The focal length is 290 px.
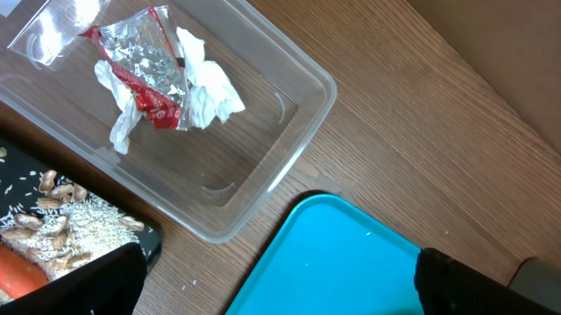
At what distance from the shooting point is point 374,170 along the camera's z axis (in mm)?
376

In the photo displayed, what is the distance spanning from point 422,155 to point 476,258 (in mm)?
172

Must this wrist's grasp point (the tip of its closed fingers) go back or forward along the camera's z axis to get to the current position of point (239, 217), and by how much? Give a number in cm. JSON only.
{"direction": "forward", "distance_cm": 16.1}

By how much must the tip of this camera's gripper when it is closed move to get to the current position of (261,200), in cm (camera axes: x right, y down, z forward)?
(-1.7, 0.4, 15.7)

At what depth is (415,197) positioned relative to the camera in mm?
386

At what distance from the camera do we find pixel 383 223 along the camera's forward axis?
0.378 m

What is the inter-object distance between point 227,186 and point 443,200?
295 millimetres

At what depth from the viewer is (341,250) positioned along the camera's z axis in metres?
0.366

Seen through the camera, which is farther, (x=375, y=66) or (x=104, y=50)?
(x=375, y=66)

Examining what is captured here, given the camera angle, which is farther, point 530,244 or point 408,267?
point 530,244

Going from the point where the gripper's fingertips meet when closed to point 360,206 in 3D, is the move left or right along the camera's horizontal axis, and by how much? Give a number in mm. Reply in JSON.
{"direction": "right", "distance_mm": 104}

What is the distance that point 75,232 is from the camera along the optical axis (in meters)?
0.308

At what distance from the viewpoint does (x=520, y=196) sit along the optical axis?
0.413 m

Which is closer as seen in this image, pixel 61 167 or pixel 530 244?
pixel 61 167

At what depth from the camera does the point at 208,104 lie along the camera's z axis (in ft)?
1.043

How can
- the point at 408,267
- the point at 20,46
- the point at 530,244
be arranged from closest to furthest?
the point at 20,46
the point at 408,267
the point at 530,244

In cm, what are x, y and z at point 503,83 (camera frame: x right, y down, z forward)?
(30.4, -10.3, 38.7)

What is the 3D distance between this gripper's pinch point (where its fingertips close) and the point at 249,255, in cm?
27.1

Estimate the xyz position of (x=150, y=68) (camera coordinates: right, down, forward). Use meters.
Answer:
(-0.129, -0.088, 0.277)

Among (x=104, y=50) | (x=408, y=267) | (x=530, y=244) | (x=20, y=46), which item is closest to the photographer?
(x=104, y=50)

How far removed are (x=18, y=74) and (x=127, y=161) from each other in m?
0.146

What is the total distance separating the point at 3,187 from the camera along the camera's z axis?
30.3cm

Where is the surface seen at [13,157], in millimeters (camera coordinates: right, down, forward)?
(-290, 0, 304)

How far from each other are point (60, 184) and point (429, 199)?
1.492ft

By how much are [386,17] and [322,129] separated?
0.176m

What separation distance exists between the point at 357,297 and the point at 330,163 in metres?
0.181

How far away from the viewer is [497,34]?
0.339 meters
